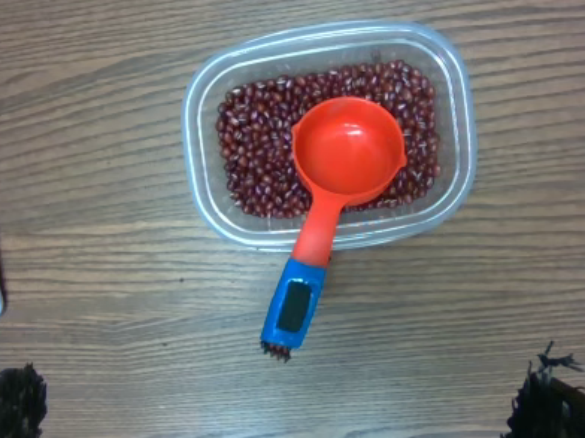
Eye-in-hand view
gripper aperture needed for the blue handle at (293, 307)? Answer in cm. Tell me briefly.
Edge to edge, the blue handle at (293, 307) spans 2.2 centimeters.

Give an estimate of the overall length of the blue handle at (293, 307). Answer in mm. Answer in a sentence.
The span of the blue handle at (293, 307) along its longest direction is 44 millimeters.

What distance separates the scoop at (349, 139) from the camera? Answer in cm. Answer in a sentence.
The camera sees the scoop at (349, 139) at a depth of 28.5 centimeters.

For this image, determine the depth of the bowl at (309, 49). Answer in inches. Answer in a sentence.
Relative to the camera, the bowl at (309, 49) sits at a depth of 10.6 inches.

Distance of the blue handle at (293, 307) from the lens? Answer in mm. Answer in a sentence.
The range from the camera to the blue handle at (293, 307) is 256 millimeters.

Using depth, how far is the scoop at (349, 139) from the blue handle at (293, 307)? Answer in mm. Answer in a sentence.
A straight line from the scoop at (349, 139) to the blue handle at (293, 307) would be 104 millimeters long.

